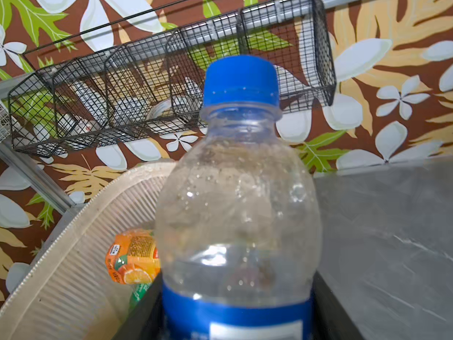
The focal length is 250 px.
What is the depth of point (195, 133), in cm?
61.6
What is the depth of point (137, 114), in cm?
59.1
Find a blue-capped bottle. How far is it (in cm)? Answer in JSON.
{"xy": [238, 215], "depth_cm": 6.6}
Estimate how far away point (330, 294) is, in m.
0.073
